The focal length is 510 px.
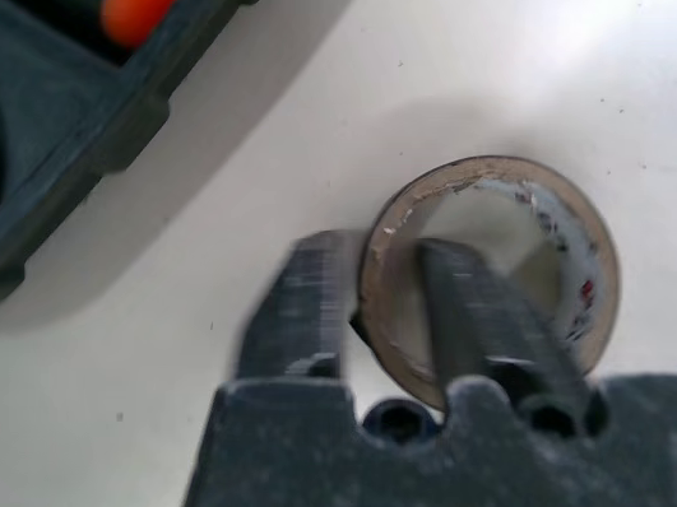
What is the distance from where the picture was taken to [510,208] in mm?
108

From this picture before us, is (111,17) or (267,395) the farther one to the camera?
(111,17)

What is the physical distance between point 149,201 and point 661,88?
0.119 metres

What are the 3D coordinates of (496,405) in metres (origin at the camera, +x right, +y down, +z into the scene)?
(0.017, 0.017, 0.055)

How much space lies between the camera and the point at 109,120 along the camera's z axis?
0.087 meters

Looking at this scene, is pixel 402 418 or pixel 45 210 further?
pixel 45 210

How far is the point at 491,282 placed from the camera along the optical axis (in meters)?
0.085

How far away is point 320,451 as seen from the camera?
51 millimetres

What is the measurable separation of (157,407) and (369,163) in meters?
0.075

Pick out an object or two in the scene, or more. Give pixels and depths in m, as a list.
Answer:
- tape roll (566, 265): 0.104 m

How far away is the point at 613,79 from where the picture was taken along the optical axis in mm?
112

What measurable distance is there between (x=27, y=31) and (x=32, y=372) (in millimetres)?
75

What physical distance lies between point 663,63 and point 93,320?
144 mm

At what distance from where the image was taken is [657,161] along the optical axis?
0.112m

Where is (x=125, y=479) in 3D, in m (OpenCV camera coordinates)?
(-0.050, 0.053, 0.120)

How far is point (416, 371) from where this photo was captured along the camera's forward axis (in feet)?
0.312

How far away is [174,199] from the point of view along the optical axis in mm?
115
